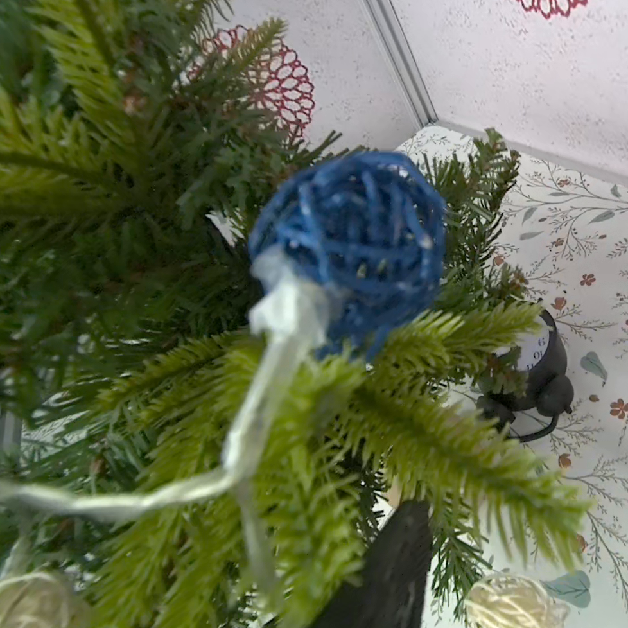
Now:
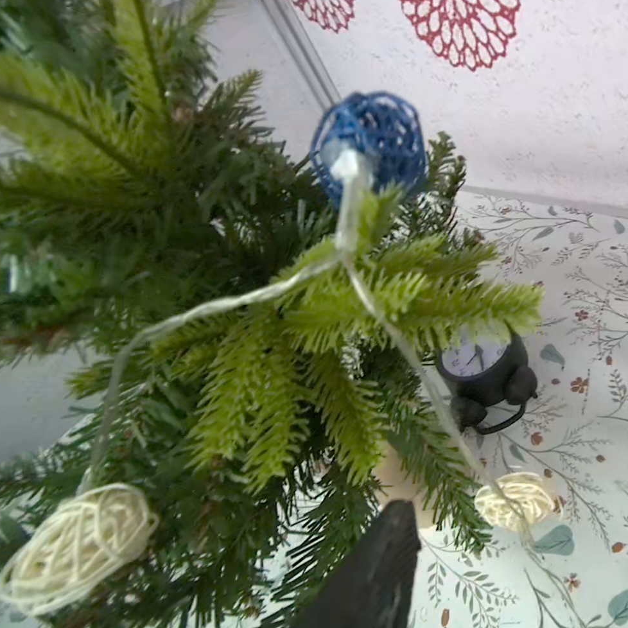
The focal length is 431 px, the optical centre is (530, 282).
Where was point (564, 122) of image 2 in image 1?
out of view
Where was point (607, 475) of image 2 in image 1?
out of view
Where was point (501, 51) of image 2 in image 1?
out of view
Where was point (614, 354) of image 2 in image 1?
out of view
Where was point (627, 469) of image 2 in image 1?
out of view
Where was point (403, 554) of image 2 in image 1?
on the gripper
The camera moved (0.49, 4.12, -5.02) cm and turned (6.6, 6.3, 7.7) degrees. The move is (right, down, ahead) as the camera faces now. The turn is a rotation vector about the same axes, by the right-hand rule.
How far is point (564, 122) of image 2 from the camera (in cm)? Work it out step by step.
Match in image 1: out of view, so can't triangulate
Depth by eye ≈ 57.5 cm
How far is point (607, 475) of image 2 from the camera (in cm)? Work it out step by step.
Match in image 1: out of view, so can't triangulate
Depth by eye ≈ 33.9 cm
